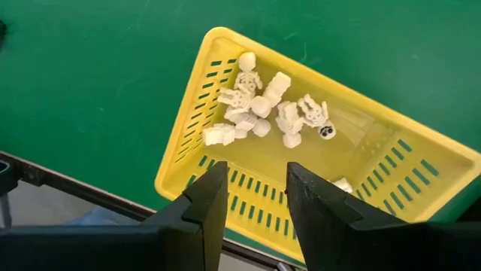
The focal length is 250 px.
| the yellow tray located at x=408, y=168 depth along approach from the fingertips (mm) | 41 |
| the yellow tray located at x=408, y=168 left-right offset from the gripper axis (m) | 0.10 to the right |
